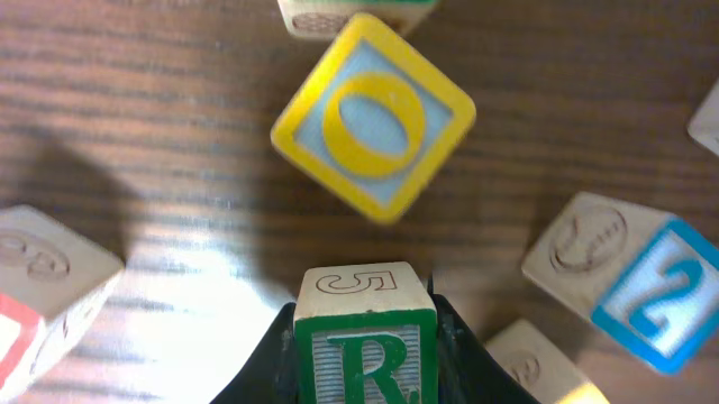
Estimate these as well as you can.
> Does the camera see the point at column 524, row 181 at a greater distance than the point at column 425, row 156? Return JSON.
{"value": true}
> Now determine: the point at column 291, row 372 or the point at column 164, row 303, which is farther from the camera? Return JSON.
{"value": "point at column 164, row 303"}
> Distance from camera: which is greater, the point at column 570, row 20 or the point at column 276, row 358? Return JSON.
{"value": "point at column 570, row 20"}
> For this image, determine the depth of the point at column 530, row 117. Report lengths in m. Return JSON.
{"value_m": 0.103}
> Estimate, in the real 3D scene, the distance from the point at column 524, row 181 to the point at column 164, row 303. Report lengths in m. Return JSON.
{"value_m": 0.110}
